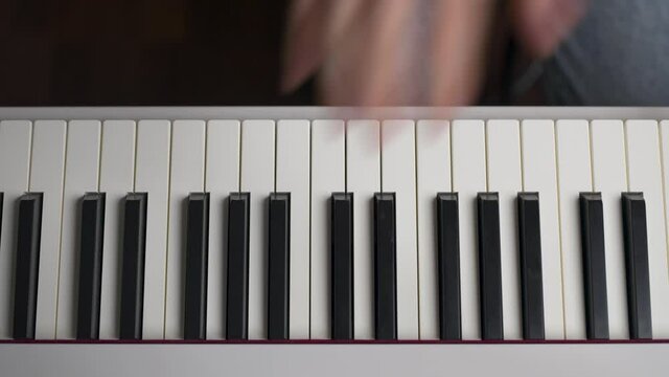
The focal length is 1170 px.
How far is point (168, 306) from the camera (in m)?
0.775
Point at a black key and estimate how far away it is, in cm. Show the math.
Position in the image: (27, 265)
Edges: (23, 338), (31, 193)
Size in the image = √((31 − 23)² + (338 − 193)²) = 145 px
Real size ≈ 9.6 cm
Distance = focal length × real size ÷ size in the image = 1170 × 9.6 ÷ 145 = 77.5 cm
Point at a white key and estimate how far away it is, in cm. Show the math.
Position in the image: (571, 217)
Edges: (573, 120), (573, 338)
Size in the image = 338 − 120 = 218 px
Real size ≈ 14.5 cm
Distance = focal length × real size ÷ size in the image = 1170 × 14.5 ÷ 218 = 77.8 cm
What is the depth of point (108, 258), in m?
0.780
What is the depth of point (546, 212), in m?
0.781
